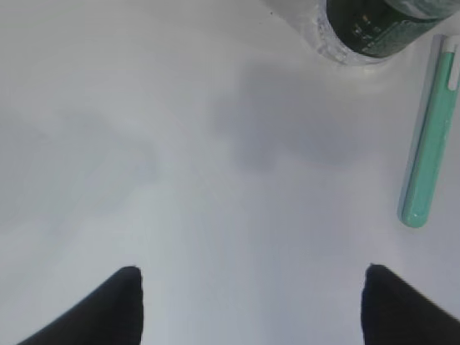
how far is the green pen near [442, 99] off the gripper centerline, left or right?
Measured left/right from the fingertips, the green pen near [442, 99] sits 12.4 cm to the right.

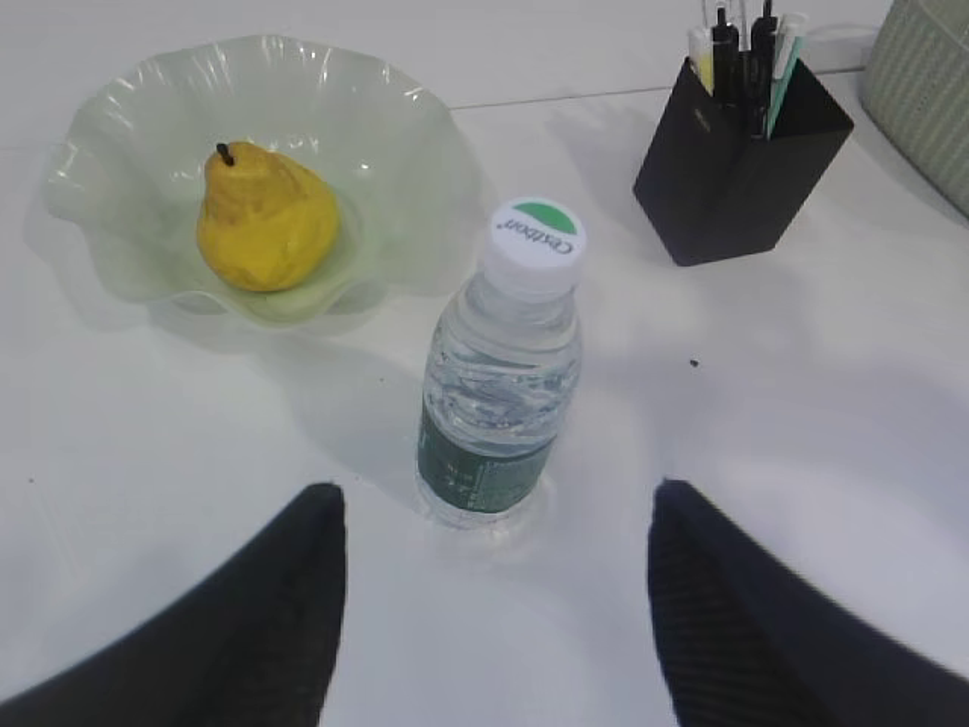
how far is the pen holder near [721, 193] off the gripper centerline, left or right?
Measured left/right from the fingertips, the pen holder near [721, 193] sits 12.8 cm to the right.

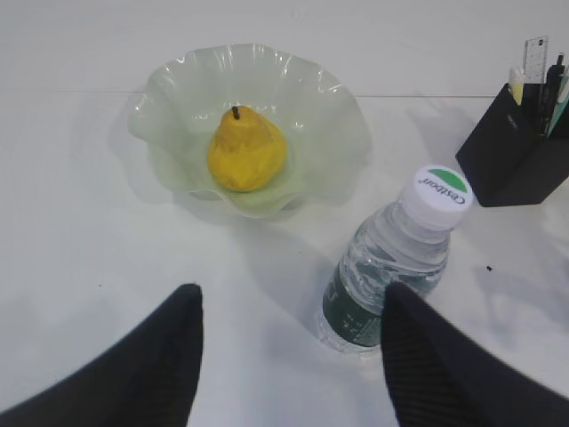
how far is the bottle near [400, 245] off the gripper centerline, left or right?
Measured left/right from the fingertips, the bottle near [400, 245] sits 6.0 cm to the right.

